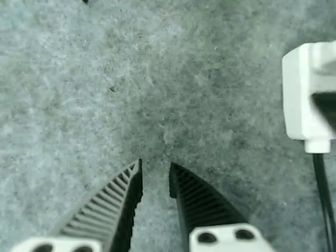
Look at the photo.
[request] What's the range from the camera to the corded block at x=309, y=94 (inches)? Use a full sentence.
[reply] Seen from the camera, the corded block at x=309, y=94 lies at a depth of 4.3 in.
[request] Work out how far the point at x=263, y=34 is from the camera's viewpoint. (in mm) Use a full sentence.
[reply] In this image, the depth of the point at x=263, y=34 is roughly 121 mm.
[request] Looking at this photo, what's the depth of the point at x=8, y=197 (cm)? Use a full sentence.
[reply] In this image, the depth of the point at x=8, y=197 is roughly 12.1 cm.
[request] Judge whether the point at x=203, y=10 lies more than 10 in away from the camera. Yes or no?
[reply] no
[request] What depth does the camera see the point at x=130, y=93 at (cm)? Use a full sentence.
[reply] The point at x=130, y=93 sits 12.0 cm from the camera.
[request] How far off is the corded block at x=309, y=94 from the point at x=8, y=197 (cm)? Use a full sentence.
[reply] From the point at x=8, y=197 to the corded block at x=309, y=94 it is 15.3 cm.
